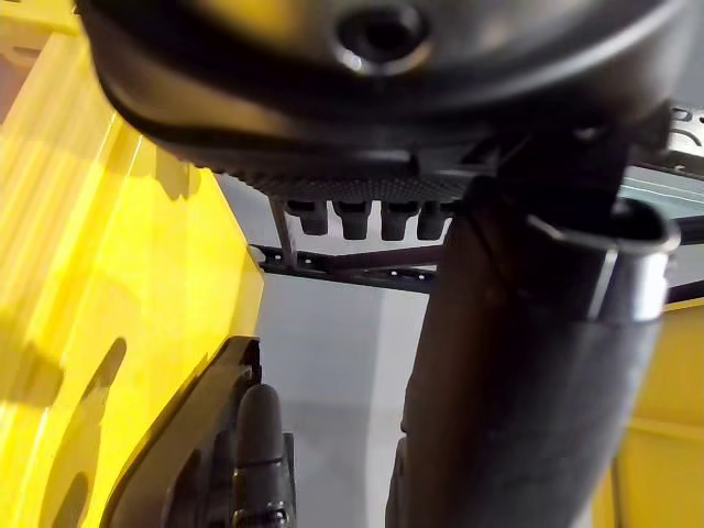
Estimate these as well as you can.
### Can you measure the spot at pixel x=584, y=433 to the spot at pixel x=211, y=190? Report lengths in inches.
The distance is about 12.2 inches.

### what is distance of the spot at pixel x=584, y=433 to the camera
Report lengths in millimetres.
Looks like 52 millimetres.

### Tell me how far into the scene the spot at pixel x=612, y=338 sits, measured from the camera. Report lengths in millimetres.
The spot at pixel x=612, y=338 sits about 46 millimetres away.

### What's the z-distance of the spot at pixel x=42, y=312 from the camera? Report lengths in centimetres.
Close to 12.8 centimetres.

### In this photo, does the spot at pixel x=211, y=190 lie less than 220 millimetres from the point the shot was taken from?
No

